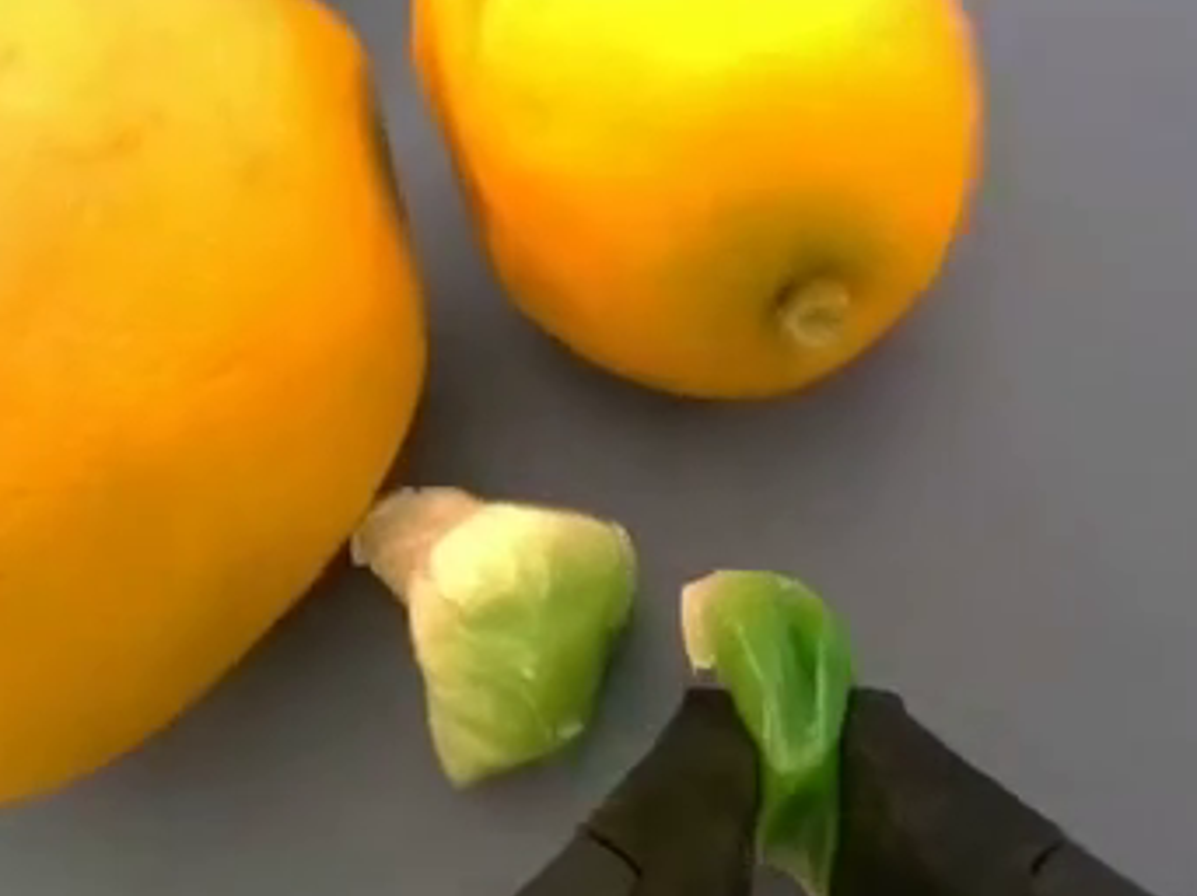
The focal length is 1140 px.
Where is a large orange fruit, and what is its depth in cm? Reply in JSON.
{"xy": [701, 68], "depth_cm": 9.6}
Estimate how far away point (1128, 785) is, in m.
0.118
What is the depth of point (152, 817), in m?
0.127
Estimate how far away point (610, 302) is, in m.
0.108
